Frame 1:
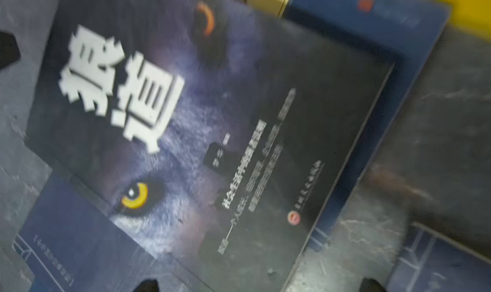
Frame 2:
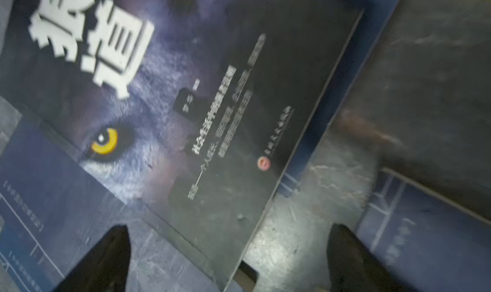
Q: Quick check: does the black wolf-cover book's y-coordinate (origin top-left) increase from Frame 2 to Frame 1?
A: yes
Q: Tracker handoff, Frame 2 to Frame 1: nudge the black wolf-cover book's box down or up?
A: down
